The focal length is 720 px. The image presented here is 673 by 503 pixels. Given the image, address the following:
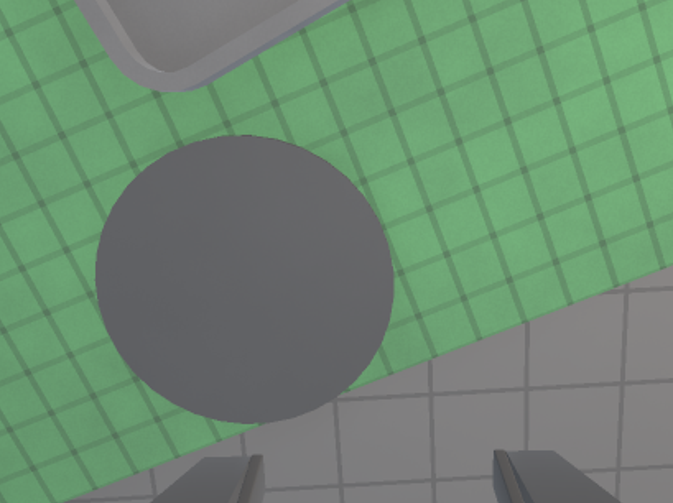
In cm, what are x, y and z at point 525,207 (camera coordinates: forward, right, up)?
(22.2, 5.9, 1.3)

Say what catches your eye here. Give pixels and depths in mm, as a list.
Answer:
- coaster (244, 280): 224 mm

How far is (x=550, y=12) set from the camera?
21.0 cm

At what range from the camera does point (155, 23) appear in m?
0.21

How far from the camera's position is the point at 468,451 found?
0.24m

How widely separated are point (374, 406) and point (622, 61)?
5.20 inches

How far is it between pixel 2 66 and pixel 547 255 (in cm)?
17.2

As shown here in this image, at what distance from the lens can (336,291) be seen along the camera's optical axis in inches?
8.83

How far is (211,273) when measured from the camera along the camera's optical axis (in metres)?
0.22

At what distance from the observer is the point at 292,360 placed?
22.9 cm

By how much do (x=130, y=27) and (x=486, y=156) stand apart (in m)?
0.11

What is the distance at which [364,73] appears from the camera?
215 mm

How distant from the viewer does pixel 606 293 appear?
229mm

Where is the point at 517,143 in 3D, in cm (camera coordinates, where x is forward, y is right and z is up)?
(21.8, 5.5, 3.2)
